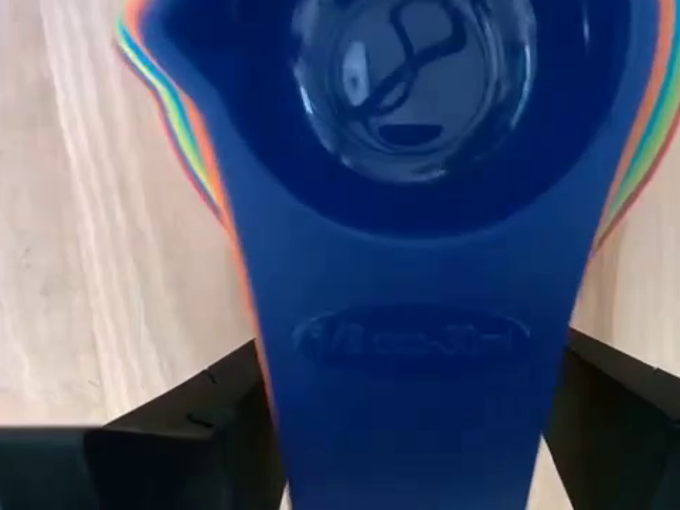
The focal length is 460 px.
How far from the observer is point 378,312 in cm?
6.1

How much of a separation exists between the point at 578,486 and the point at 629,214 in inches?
3.05

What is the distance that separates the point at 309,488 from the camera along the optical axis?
7.5 cm

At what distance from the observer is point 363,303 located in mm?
61

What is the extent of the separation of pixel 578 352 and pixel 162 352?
0.362ft

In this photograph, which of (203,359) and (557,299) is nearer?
(557,299)

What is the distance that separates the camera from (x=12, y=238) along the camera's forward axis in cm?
13.6

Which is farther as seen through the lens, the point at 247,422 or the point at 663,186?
the point at 663,186

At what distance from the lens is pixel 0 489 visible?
1.49 inches

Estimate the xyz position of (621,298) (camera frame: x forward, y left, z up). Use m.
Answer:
(0.123, -0.079, -0.012)

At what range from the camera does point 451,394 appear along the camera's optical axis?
0.214ft

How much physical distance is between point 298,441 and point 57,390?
104mm

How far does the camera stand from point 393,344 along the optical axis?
6.3cm

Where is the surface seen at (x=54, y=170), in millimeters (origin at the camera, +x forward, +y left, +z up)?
(133, 79, 23)

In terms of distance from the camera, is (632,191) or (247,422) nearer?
(247,422)

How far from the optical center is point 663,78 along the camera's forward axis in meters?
0.116

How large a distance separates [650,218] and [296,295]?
4.33 inches

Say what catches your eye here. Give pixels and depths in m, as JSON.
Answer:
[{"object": "stacked handles", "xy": [414, 354], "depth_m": 0.063}]
